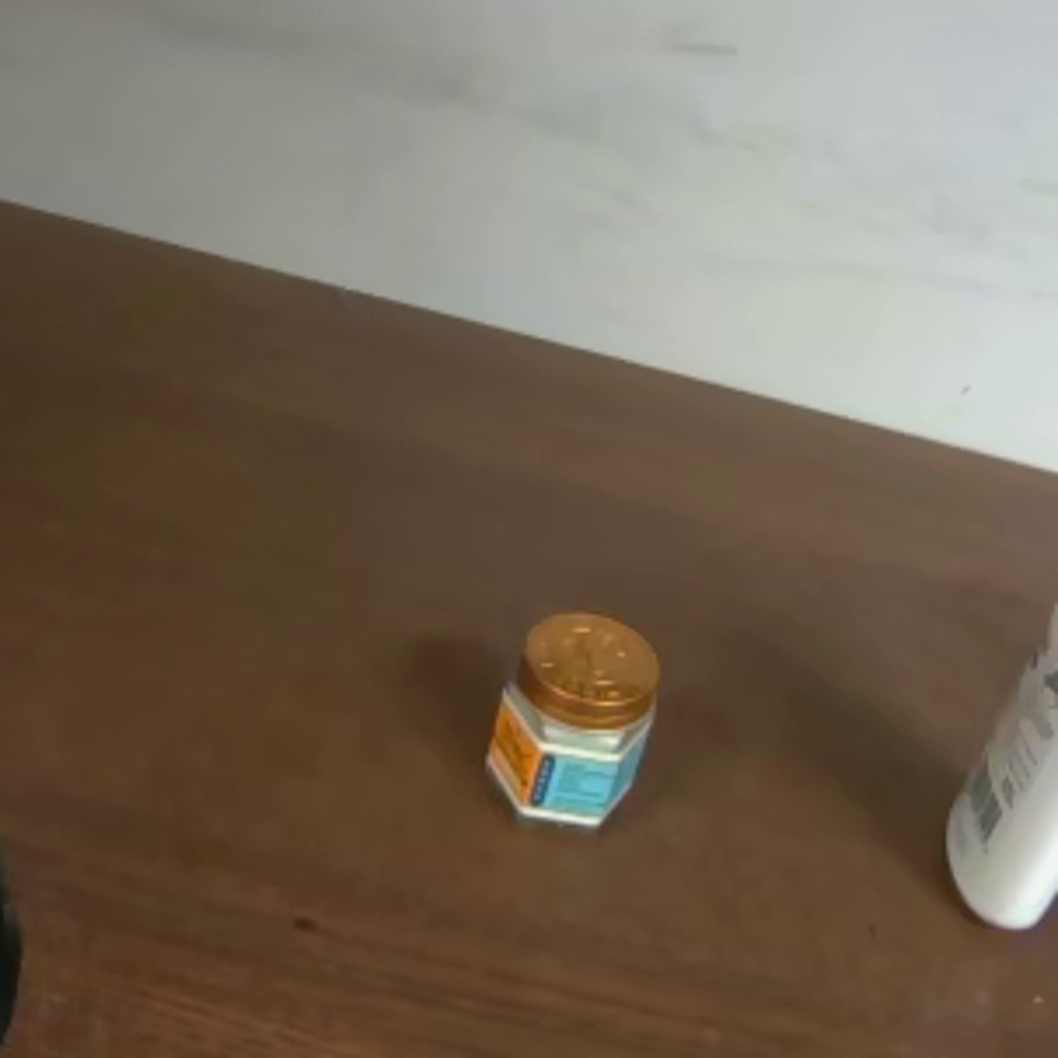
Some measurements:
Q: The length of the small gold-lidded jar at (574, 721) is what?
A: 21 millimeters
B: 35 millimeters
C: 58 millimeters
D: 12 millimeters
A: C
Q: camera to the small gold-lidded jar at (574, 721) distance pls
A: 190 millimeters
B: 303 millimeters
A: B
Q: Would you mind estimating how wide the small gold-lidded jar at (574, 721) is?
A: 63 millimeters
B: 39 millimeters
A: B
